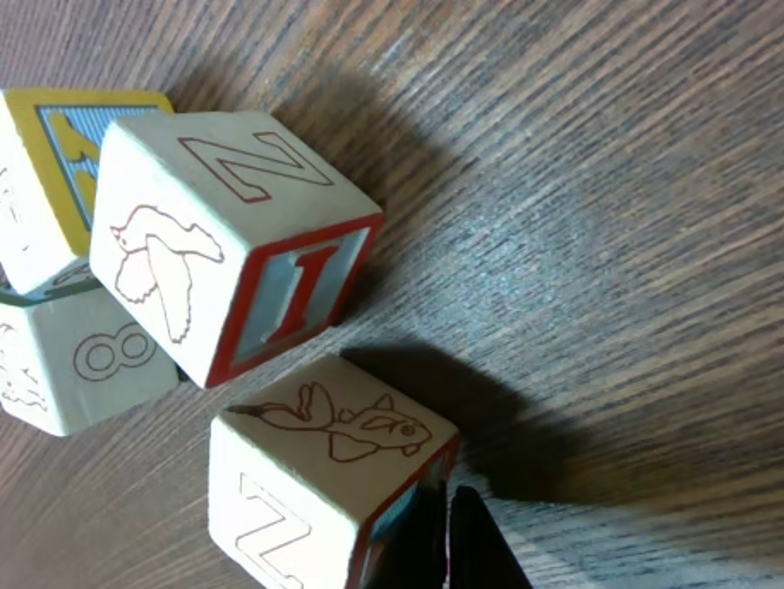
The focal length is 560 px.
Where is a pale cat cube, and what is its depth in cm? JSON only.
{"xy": [328, 447], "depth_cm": 8.4}
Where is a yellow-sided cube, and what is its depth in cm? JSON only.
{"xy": [28, 153], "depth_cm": 9.0}
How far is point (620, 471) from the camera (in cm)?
8.6
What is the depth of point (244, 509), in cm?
8.5
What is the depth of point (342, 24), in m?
0.087
